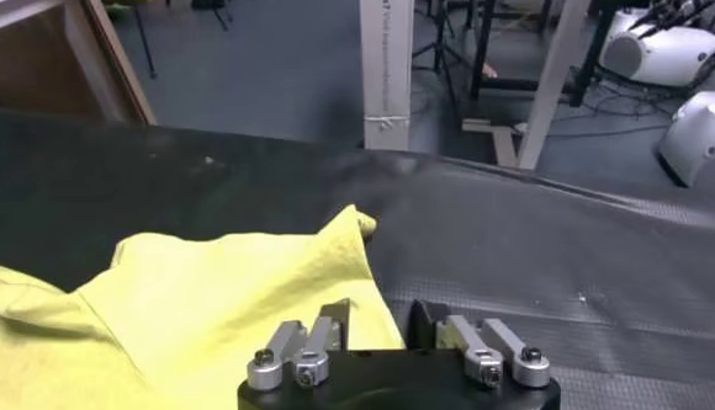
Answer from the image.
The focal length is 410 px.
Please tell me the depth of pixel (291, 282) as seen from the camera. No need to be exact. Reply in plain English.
About 23 centimetres from the camera.
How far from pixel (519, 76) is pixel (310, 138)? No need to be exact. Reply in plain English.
Approximately 123 centimetres.
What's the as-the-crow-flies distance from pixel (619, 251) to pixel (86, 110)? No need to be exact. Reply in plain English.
It comes to 123 centimetres.
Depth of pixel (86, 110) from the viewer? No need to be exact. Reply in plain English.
I'd estimate 107 centimetres.
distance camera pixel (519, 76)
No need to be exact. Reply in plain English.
I'd say 221 centimetres.
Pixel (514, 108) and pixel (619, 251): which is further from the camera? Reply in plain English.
Farther: pixel (514, 108)
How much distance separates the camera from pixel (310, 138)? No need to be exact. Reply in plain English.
It's 182 centimetres away.
